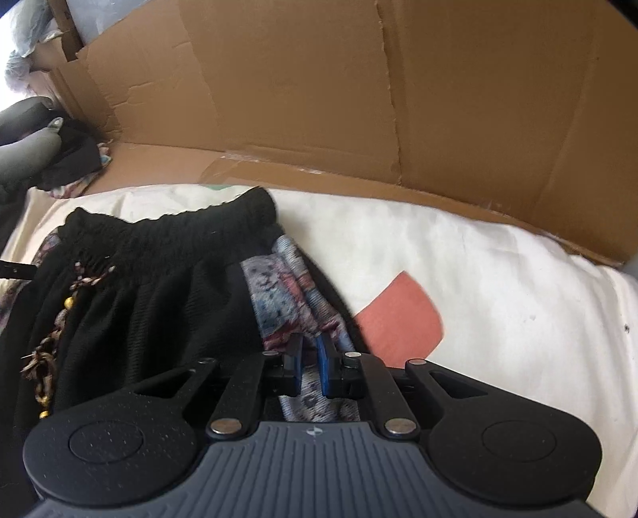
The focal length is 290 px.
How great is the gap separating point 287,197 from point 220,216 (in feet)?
0.207

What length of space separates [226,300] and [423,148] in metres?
0.177

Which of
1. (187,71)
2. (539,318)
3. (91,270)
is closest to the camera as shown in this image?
(539,318)

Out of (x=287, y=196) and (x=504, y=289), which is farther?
(x=287, y=196)

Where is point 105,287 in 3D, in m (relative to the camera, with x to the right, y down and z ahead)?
(-0.164, 0.013, 0.188)

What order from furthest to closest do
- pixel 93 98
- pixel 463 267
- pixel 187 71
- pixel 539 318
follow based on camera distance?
pixel 93 98 > pixel 187 71 > pixel 463 267 > pixel 539 318

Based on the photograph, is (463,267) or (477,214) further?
(477,214)

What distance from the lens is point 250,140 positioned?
0.967 feet

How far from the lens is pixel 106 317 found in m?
0.174

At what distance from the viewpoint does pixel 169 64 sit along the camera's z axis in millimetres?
249

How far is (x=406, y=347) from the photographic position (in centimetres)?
15.8

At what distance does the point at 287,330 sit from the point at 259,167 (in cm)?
20.8

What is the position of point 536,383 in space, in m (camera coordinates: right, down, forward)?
(0.126, 0.064, 0.125)

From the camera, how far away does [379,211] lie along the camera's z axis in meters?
0.216

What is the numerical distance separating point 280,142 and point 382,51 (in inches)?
5.92

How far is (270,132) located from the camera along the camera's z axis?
0.894 feet

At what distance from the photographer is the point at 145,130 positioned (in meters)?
0.385

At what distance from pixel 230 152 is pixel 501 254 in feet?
1.009

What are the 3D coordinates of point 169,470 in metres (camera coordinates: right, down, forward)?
(-0.026, 0.036, 0.039)

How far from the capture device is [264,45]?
187 millimetres

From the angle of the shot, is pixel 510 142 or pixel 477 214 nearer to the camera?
pixel 510 142

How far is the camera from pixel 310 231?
217 millimetres

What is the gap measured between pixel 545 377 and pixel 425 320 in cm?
8.6
